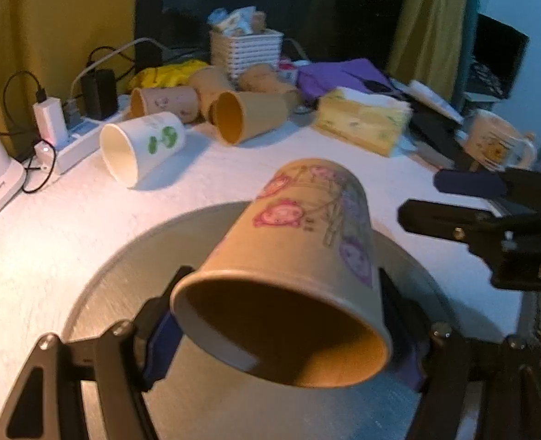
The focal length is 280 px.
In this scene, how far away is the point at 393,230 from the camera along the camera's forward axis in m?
0.266

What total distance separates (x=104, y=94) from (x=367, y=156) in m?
0.371

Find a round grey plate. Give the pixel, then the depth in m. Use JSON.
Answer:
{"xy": [130, 285], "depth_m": 0.197}

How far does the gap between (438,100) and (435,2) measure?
2.147 ft

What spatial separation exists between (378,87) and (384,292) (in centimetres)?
50.2

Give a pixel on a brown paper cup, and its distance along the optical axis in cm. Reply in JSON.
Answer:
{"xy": [305, 253], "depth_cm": 7.0}

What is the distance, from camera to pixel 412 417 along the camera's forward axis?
0.458 ft

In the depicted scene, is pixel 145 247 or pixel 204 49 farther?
pixel 204 49

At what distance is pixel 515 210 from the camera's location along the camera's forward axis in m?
0.290

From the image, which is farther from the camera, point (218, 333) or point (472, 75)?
point (472, 75)

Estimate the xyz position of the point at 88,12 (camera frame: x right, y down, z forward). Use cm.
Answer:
(-25.0, -27.0, 23.9)

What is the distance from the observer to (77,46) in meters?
0.263

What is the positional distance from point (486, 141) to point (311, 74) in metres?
0.332

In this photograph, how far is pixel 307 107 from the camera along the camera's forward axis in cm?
44.0

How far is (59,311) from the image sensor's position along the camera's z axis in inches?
6.63

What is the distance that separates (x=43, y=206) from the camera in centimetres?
24.0

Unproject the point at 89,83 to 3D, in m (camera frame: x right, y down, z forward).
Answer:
(-0.248, -0.178, 0.290)

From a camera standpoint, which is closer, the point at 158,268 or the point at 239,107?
the point at 158,268

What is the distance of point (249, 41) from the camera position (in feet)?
1.245
